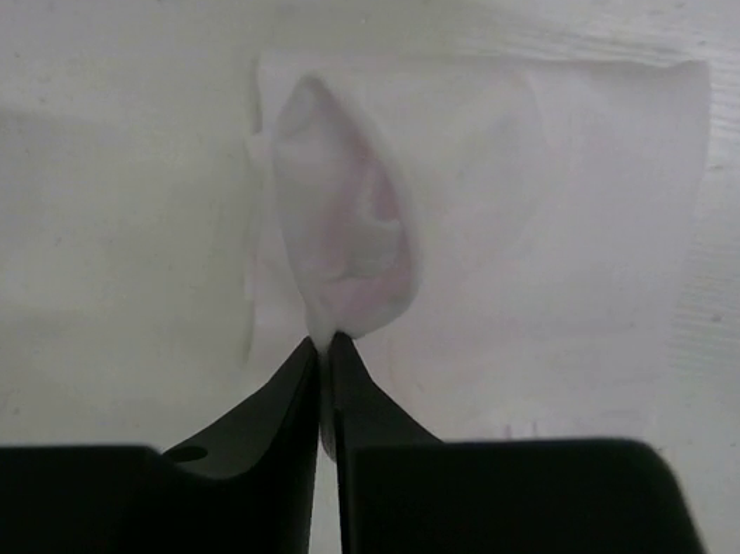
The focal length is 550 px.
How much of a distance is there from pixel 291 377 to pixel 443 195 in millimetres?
153

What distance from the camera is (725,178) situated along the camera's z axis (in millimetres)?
231

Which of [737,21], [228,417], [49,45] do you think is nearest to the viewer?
[228,417]

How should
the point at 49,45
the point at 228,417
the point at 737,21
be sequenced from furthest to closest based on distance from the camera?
the point at 49,45 → the point at 737,21 → the point at 228,417

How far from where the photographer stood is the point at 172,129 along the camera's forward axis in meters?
0.257

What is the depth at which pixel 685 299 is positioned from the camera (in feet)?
0.793

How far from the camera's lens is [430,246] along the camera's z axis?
250 millimetres

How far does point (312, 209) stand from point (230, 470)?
185 millimetres

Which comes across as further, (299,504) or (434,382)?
(434,382)

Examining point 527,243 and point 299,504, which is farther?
point 527,243

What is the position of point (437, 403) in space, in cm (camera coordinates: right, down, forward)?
(3.2, 6.0, 26.5)

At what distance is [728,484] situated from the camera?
254 mm

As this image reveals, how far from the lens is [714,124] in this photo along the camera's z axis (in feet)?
0.748

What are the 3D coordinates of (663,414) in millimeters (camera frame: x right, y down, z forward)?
(131, 62, 252)

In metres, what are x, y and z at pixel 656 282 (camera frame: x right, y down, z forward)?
(0.123, 0.002, 0.242)

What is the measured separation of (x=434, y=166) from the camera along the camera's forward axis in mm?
244

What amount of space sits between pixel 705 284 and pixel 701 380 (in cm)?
4.3

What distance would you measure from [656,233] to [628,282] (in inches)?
0.93

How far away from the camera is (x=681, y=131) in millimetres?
230

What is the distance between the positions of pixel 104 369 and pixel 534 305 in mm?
220

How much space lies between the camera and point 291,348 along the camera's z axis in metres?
0.267

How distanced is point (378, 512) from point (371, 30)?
23.5cm
